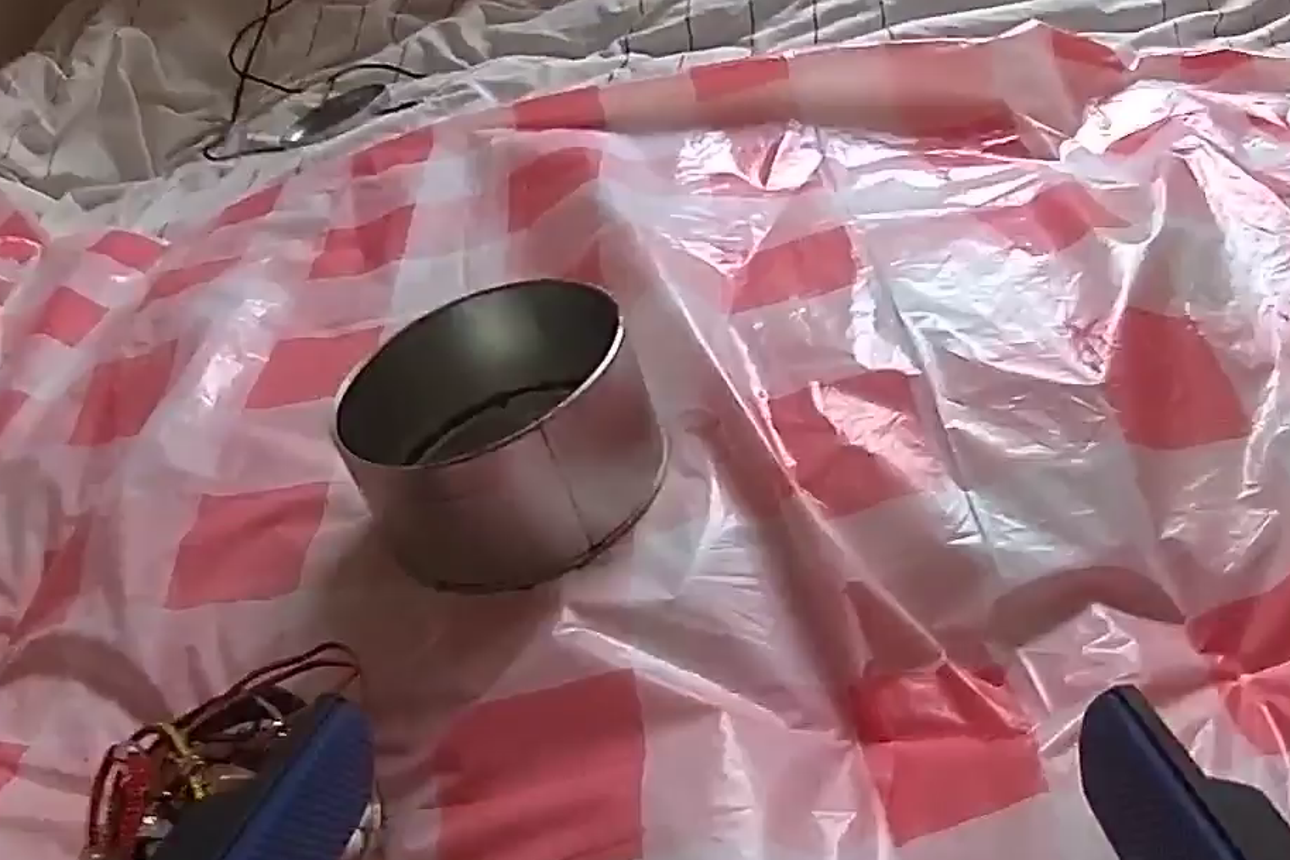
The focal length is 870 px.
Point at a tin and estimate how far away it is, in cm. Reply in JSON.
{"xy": [503, 445], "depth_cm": 22.0}
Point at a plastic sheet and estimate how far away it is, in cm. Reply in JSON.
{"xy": [1145, 391], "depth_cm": 25.5}
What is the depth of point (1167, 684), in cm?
19.1
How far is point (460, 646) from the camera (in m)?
0.232
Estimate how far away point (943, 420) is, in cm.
26.1
